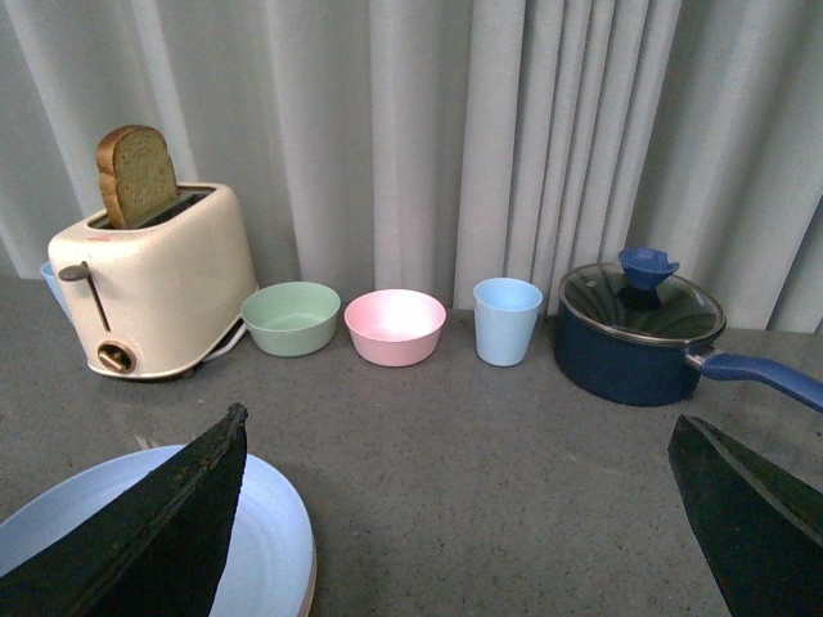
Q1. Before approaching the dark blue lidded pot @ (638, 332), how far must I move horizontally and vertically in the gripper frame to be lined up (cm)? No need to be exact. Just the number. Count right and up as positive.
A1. [+21, -19]

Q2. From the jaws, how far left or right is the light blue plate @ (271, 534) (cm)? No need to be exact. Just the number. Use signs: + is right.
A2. -11

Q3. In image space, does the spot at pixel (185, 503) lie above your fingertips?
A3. no

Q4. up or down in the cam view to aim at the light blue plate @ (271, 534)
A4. down

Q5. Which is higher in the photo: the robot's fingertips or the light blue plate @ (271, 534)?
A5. the robot's fingertips

